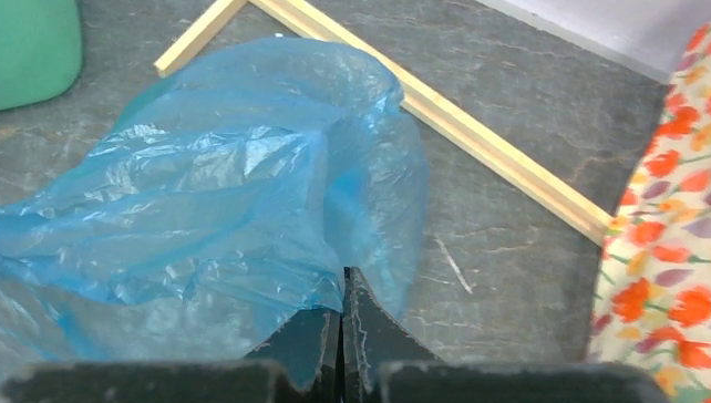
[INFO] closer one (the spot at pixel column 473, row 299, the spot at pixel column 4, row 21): The spot at pixel column 4, row 21
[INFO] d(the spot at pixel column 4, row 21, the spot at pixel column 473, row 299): 47.5 cm
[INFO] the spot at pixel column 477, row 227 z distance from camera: 50.1 cm
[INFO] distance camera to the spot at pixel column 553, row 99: 55.7 cm
